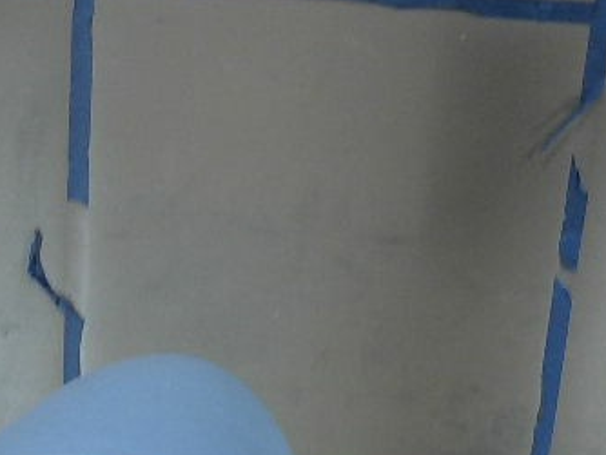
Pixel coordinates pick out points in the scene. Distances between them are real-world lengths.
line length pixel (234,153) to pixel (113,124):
58 millimetres
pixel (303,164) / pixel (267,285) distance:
61 millimetres
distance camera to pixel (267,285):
407 millimetres
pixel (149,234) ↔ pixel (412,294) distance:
131 millimetres
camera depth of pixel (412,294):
409 millimetres
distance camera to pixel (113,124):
395 millimetres
